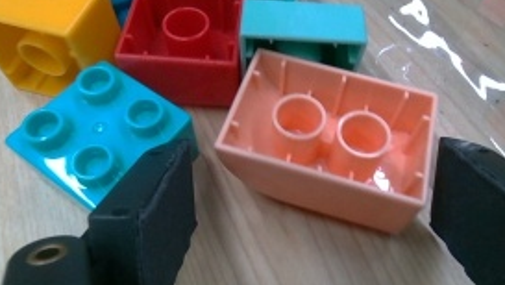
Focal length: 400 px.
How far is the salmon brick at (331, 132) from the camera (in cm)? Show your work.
Real size: about 3.6 cm
Endpoints: (310, 210), (348, 72)
Size in the image = sqrt((348 - 310)^2 + (210 - 72)^2) = 143 px
Depth = focal length * real size / size in the image = 400 * 3.6 / 143 = 10.1 cm
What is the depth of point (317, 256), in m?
0.10
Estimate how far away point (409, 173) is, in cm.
8.5
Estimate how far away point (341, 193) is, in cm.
9.2
